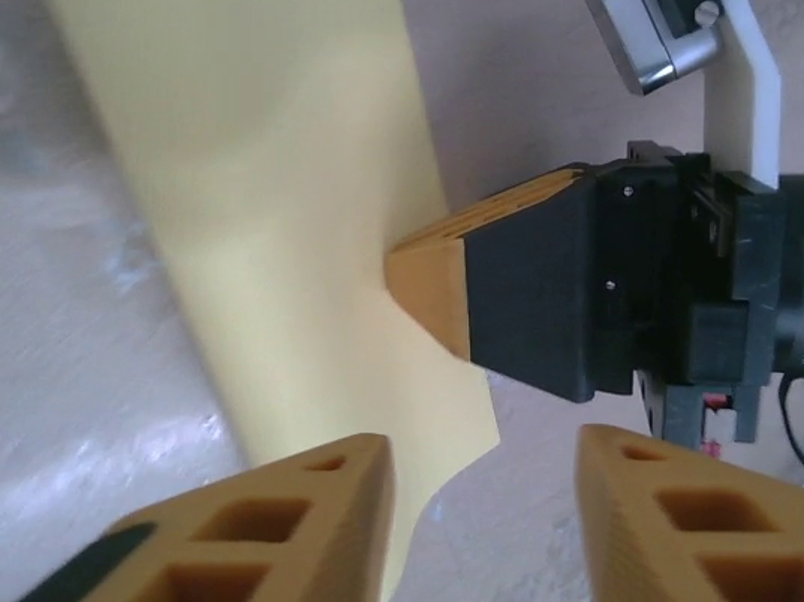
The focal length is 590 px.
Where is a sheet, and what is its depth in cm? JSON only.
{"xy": [255, 154], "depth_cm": 15.4}
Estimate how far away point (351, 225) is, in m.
0.17
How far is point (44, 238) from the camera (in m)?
0.13
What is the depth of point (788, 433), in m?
0.41
